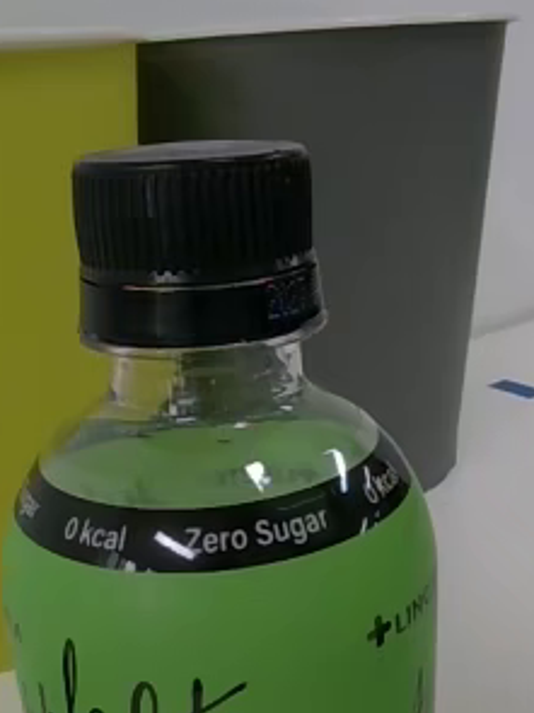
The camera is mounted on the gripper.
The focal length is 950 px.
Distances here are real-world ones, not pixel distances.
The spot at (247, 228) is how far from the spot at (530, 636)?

Close to 30.9 cm.

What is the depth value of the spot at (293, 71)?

Roughly 39.7 cm from the viewpoint.

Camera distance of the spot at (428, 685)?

Depth: 12.9 cm.

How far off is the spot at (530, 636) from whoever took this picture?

Close to 37.2 cm.

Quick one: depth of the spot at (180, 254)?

Looks like 11.1 cm.

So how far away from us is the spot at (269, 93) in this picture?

Somewhere near 39.9 cm.

